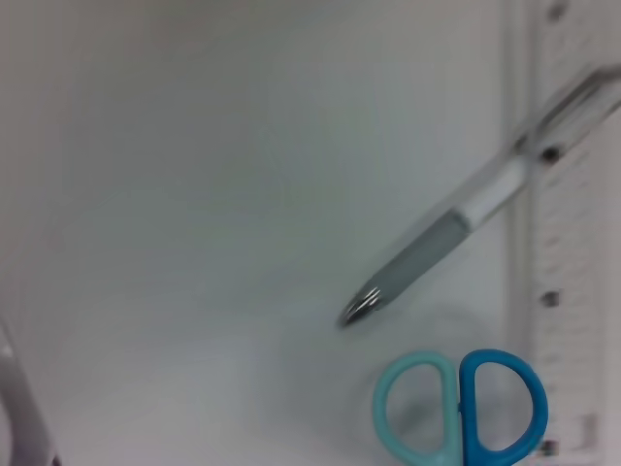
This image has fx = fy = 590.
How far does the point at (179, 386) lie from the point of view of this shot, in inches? 8.2 in
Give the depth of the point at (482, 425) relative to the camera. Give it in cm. 21.0 cm
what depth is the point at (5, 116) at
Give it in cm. 22.4 cm
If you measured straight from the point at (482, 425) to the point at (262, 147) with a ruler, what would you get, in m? 0.129 m
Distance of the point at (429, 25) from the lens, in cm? 23.1 cm
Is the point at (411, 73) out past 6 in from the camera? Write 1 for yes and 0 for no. 1
